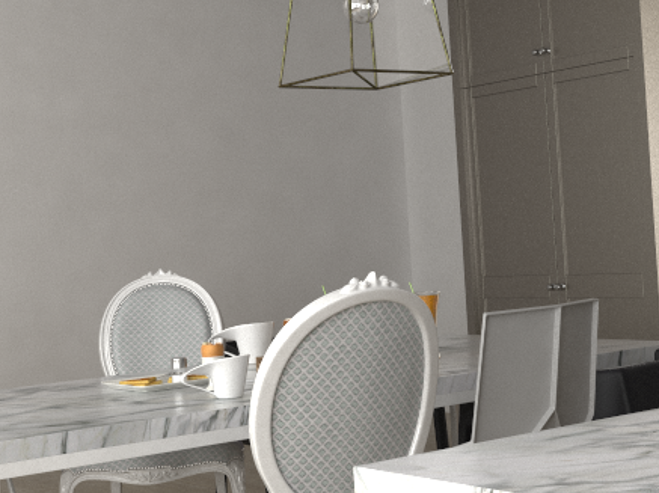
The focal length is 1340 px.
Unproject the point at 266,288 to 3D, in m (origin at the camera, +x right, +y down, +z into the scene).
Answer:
(-0.29, 0.20, 6.26)

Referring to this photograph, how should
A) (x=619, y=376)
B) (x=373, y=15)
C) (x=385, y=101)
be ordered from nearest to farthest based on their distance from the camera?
1. (x=619, y=376)
2. (x=373, y=15)
3. (x=385, y=101)

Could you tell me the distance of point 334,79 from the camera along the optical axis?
6.52 metres

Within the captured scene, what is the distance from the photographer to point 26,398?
293cm

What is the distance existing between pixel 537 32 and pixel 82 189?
6.66 feet

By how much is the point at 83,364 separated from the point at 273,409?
12.5 feet

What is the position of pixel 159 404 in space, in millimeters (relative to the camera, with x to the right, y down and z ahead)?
(-335, 311, 2656)

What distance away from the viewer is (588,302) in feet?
8.60

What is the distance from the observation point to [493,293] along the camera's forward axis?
5.52 m

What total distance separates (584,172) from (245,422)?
2.84 m

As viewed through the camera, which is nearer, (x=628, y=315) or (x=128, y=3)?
(x=628, y=315)

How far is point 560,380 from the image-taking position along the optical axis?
2.54 metres

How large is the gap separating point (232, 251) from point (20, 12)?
1423 millimetres

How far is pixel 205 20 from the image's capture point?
611 centimetres

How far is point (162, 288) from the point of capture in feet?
12.7

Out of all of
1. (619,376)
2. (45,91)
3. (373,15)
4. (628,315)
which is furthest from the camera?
(45,91)

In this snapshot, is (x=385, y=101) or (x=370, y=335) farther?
(x=385, y=101)

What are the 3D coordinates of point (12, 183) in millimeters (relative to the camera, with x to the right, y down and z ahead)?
(-1305, -262, 5558)

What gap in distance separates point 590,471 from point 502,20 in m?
4.67

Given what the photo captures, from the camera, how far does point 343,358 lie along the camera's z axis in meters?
2.08

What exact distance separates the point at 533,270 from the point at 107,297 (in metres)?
1.83

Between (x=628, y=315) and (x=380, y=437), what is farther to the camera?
(x=628, y=315)

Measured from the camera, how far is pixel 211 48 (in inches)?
241
